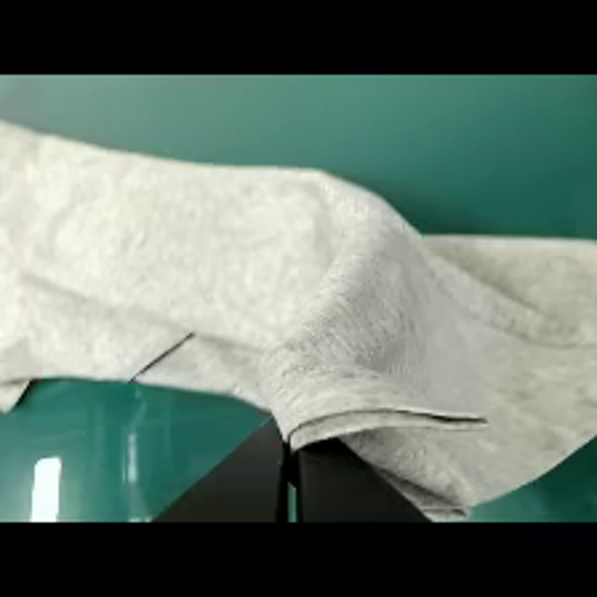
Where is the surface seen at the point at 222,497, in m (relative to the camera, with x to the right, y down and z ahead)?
(-0.007, 0.031, 0.113)

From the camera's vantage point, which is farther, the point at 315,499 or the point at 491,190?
the point at 491,190

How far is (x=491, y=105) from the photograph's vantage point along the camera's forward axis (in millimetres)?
323

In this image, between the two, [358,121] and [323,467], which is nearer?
[323,467]

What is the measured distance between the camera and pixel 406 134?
1.115ft

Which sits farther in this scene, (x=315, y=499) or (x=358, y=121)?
(x=358, y=121)

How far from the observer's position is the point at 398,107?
13.62 inches

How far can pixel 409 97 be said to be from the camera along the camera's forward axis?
1.129ft

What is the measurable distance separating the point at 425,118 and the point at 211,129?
5.80 inches

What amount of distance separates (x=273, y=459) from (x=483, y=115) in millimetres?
261

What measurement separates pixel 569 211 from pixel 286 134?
0.561ft

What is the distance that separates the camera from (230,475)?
4.82 inches

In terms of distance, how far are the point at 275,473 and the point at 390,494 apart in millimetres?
25

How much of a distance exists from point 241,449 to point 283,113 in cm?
29.7

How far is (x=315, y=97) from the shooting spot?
1.233ft

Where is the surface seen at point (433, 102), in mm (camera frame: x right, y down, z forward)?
(95, -125, 335)

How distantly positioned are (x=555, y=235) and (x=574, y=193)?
2.1cm

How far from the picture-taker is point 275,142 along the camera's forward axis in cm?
38.2

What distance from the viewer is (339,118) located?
0.36m

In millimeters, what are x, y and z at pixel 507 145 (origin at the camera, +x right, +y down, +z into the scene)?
(125, -94, 309)

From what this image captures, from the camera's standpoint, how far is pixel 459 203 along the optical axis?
1.035 ft
